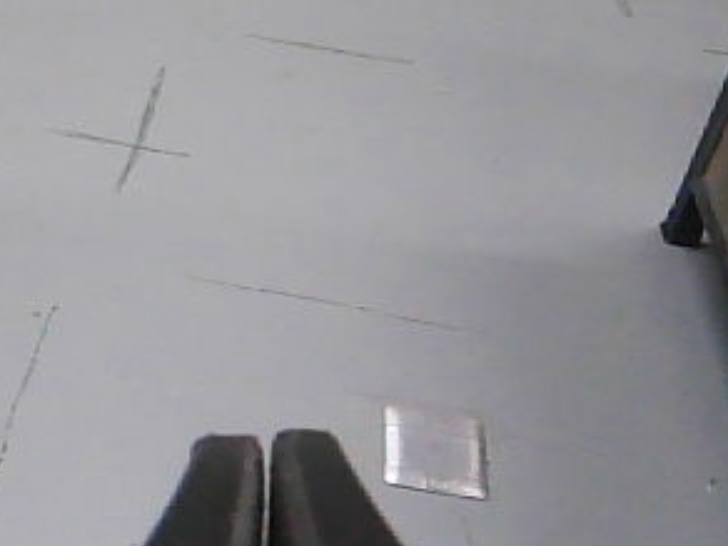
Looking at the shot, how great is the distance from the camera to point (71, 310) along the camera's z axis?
1562mm

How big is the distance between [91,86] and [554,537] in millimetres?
1027

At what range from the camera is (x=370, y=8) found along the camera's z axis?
2311 mm

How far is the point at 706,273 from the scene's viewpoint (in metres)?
1.811

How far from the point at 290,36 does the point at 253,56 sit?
11.7 centimetres

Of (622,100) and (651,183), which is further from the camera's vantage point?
(622,100)

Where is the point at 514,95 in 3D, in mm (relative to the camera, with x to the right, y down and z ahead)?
(257, -305, 2135)

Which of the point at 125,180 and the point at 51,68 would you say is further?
the point at 51,68

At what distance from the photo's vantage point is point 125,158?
5.838ft

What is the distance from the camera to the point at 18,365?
1.477 meters

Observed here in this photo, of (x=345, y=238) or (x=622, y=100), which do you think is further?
(x=622, y=100)

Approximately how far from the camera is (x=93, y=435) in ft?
4.595

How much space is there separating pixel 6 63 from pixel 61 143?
0.236m

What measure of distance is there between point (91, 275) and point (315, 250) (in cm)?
30.6

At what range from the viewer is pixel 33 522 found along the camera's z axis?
1285mm

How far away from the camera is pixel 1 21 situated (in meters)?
2.038

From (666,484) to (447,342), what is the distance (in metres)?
0.309

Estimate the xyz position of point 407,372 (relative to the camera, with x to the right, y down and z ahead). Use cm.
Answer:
(5.2, 12.3, 152.8)

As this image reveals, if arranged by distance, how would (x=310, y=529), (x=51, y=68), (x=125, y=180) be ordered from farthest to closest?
(x=51, y=68)
(x=125, y=180)
(x=310, y=529)

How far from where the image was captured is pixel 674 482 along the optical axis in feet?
4.821

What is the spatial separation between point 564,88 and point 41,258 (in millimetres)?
1011

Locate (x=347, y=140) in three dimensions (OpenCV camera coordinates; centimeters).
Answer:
(-2.6, -20.7, 192.4)

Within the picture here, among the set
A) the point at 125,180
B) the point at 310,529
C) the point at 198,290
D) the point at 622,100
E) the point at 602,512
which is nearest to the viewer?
the point at 310,529
